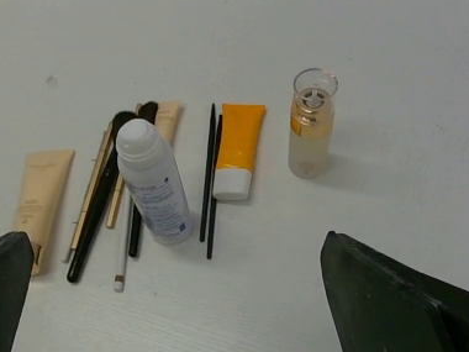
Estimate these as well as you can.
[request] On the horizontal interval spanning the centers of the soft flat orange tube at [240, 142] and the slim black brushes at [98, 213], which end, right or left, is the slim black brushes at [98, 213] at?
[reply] left
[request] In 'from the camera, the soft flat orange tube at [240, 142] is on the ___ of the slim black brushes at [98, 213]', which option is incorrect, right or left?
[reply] left
